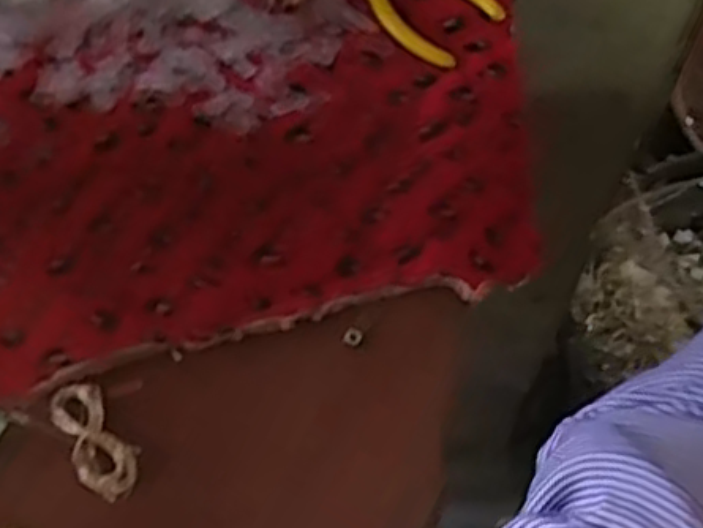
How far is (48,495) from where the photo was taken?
1.180ft

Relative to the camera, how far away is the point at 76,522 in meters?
0.36

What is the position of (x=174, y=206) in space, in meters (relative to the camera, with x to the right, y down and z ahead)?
(-0.077, -0.024, 0.424)

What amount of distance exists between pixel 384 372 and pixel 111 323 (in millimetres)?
113

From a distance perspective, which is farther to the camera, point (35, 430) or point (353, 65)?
point (353, 65)

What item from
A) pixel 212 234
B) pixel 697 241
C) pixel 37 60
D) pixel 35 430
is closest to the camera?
pixel 35 430

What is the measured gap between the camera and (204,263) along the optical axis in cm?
40.5

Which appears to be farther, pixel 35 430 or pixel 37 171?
pixel 37 171

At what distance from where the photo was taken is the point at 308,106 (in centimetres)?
45.6

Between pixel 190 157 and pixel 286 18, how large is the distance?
94 millimetres

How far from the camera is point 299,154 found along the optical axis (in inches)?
17.38

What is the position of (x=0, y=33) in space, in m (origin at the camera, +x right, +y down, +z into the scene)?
(-0.164, -0.107, 0.470)

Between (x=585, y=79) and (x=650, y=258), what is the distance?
504 millimetres

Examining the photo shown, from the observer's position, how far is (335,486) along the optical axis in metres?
0.37

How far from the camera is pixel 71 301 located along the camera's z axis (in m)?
0.40

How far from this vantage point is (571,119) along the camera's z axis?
0.62 meters

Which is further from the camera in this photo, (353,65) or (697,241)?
(697,241)

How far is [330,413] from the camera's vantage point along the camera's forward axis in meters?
0.38

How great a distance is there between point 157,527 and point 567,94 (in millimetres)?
385

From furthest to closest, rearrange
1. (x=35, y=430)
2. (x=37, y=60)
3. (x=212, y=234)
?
1. (x=37, y=60)
2. (x=212, y=234)
3. (x=35, y=430)

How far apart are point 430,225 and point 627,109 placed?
0.26 m

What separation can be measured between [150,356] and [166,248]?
0.160ft

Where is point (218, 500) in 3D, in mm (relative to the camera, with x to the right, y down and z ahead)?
(-52, 92, 365)
